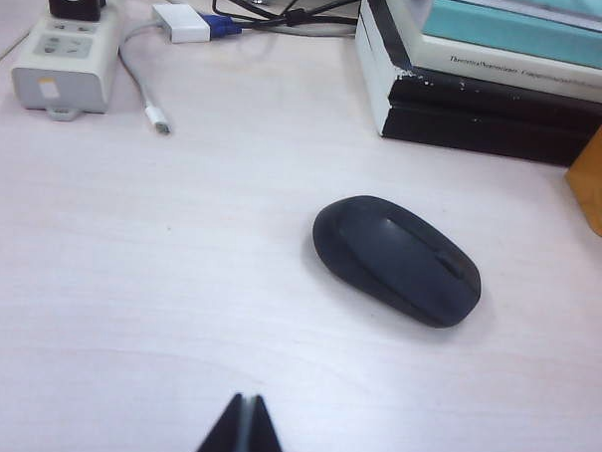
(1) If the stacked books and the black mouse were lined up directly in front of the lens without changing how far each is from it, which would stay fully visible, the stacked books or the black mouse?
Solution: the black mouse
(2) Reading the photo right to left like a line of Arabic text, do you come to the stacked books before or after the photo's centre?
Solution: before
